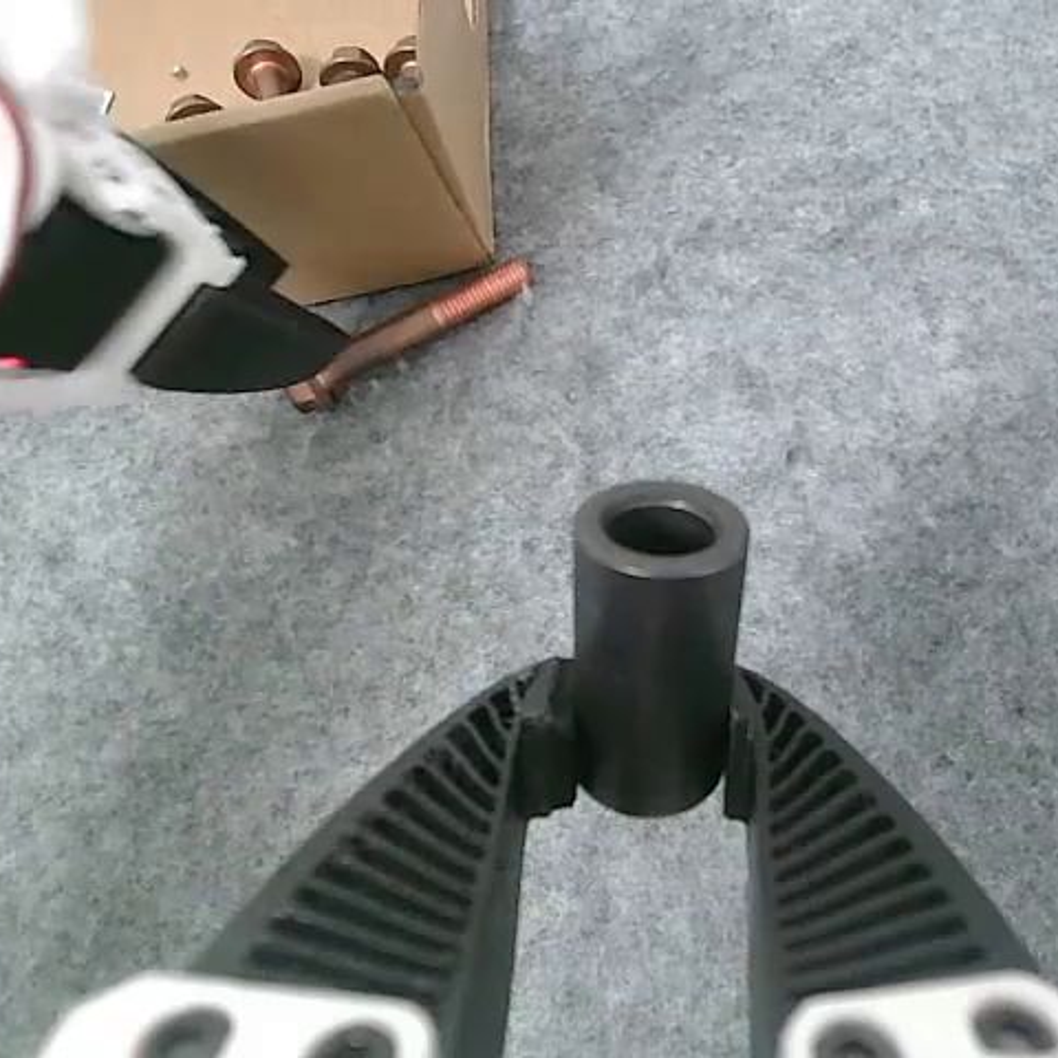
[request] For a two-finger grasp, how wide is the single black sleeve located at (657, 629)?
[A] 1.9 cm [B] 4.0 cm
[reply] [A]
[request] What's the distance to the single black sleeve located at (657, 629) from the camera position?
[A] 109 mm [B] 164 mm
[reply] [A]
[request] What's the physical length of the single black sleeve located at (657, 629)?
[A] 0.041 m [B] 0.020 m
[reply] [A]
